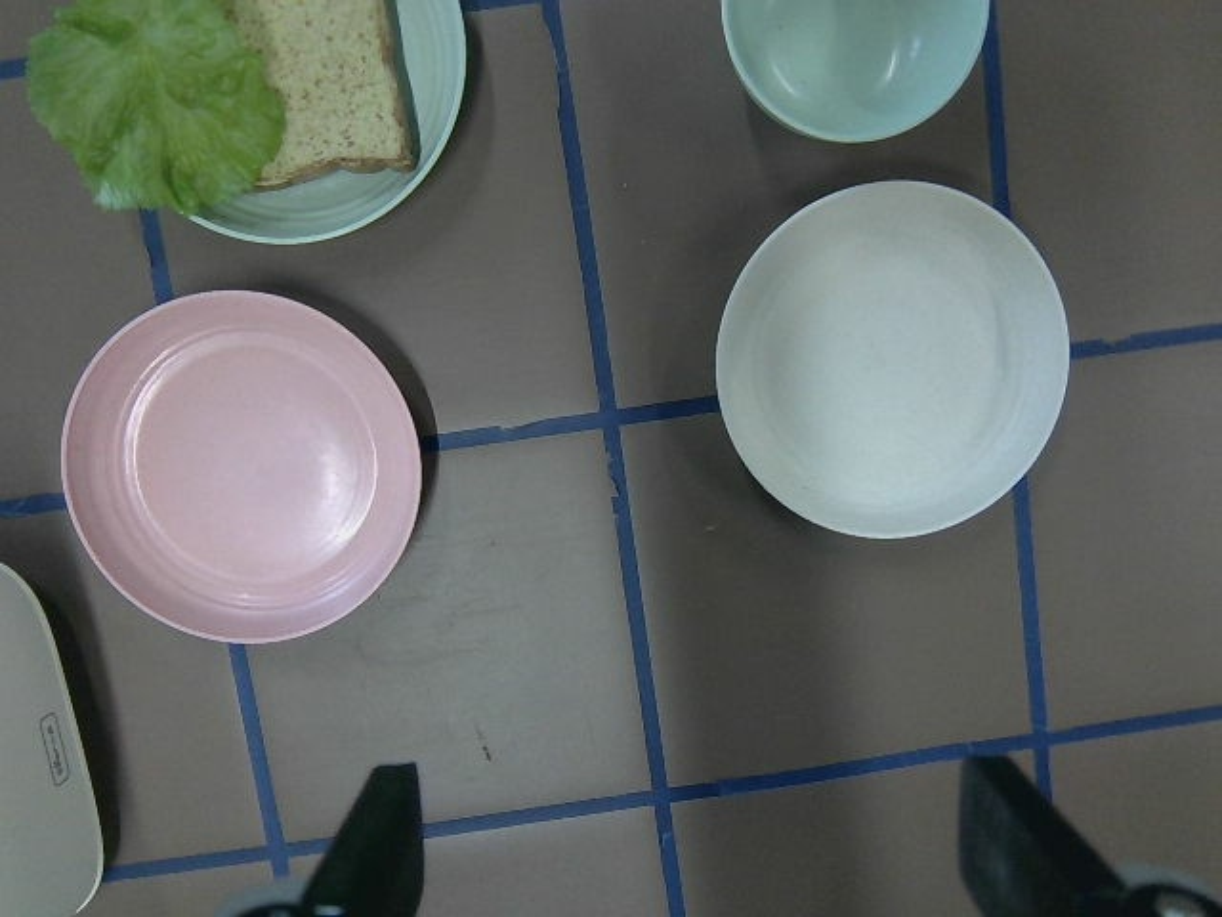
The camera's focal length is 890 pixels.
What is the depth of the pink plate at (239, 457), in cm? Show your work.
True span ≈ 19.8 cm
Opposite edges: (112, 338), (368, 595)
Span in pixels = √((368 - 112)² + (595 - 338)²) = 363 px
Distance = focal length · true span / span in pixels = 890 · 19.8 / 363 = 48.5 cm
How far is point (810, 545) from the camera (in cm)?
54.0
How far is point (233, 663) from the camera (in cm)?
53.9
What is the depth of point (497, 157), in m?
0.49
